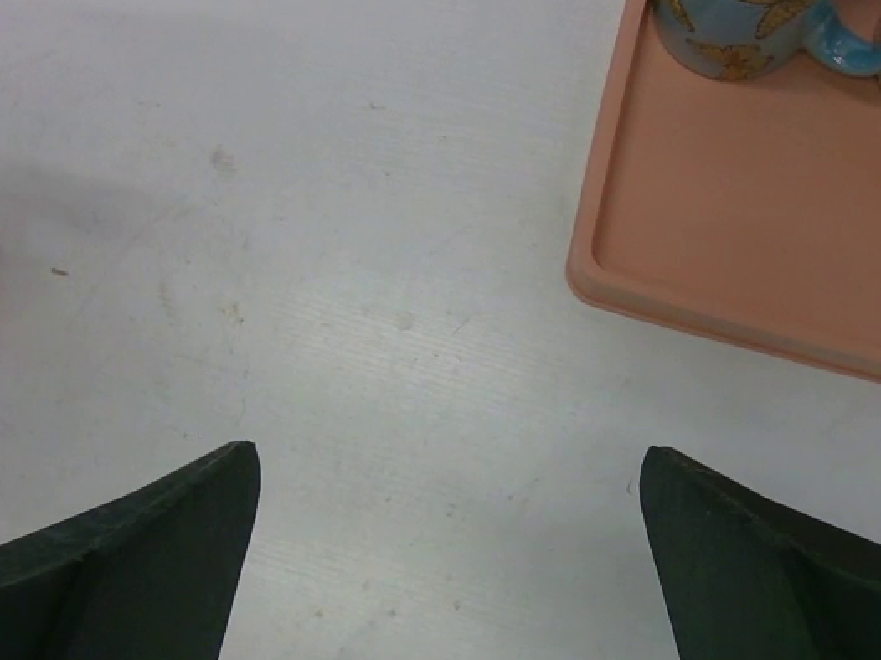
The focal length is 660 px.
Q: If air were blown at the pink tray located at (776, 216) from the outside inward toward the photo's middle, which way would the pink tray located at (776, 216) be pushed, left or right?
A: Left
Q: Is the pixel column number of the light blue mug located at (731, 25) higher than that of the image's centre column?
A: Yes
